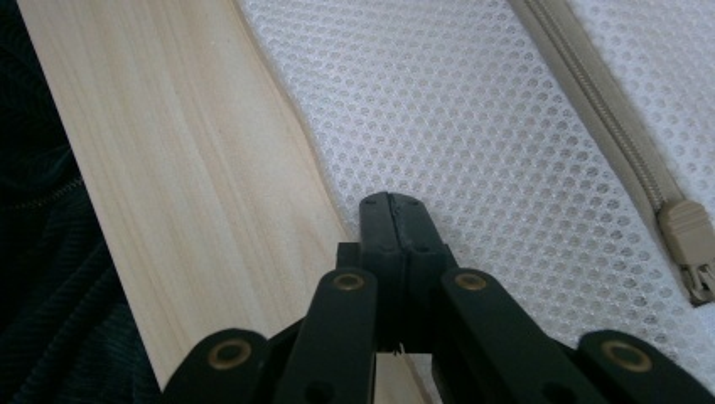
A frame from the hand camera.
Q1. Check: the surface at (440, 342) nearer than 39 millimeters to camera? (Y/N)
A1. N

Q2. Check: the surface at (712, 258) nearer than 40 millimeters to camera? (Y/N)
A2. N

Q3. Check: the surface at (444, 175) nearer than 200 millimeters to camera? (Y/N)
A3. Y

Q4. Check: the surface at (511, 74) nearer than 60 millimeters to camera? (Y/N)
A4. N

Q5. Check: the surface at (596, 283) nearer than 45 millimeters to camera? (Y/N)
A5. N

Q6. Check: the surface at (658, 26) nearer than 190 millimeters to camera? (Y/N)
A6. Y

